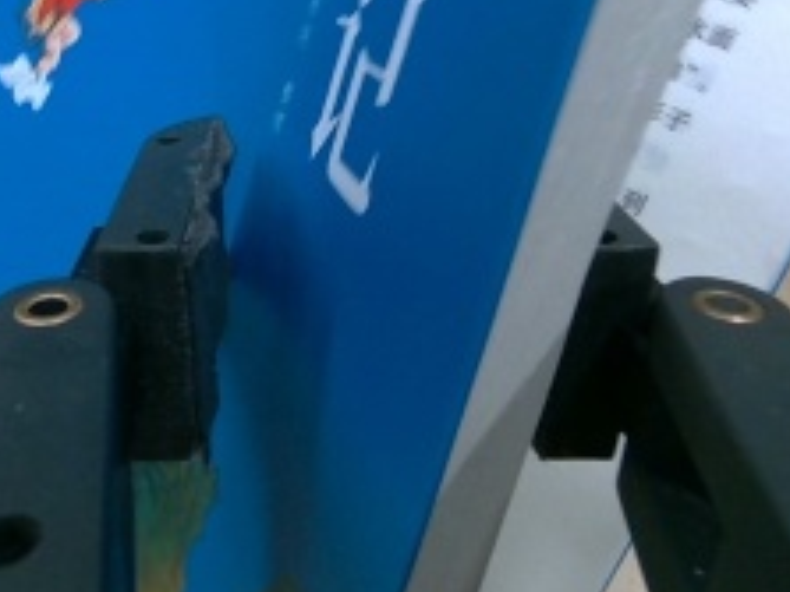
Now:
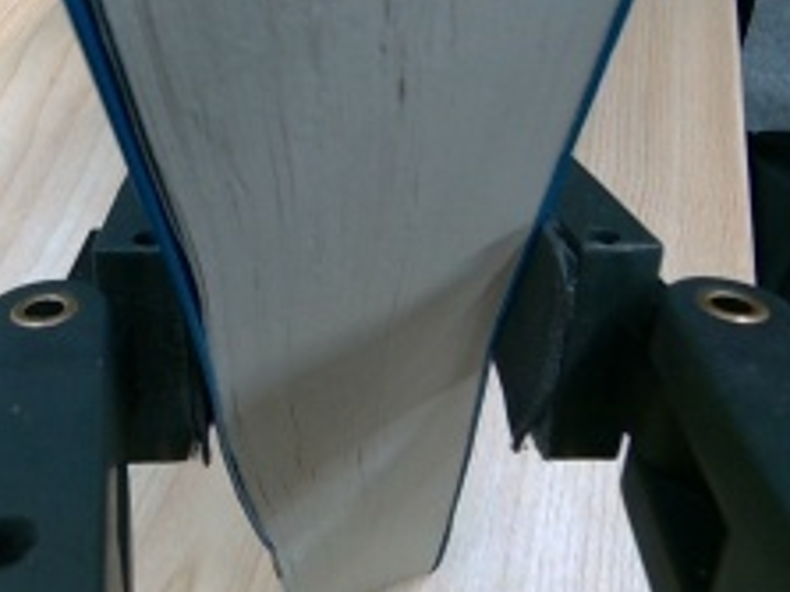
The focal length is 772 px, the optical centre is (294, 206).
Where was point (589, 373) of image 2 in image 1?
on the gripper
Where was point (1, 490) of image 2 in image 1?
on the gripper
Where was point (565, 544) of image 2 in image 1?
out of view
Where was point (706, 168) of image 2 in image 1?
out of view
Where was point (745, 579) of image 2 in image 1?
on the gripper
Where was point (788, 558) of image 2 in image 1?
on the gripper
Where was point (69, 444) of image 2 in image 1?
on the gripper
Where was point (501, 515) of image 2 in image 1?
out of view
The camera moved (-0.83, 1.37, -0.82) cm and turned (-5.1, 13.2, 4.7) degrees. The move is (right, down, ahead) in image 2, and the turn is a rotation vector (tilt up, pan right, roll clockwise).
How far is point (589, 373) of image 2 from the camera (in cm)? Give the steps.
Same point in image 1: it moves with the camera, so can't triangulate
Depth by eye ~ 8.4 cm
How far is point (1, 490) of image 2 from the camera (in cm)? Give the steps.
Same point in image 1: it moves with the camera, so can't triangulate
Depth by eye ~ 5.5 cm
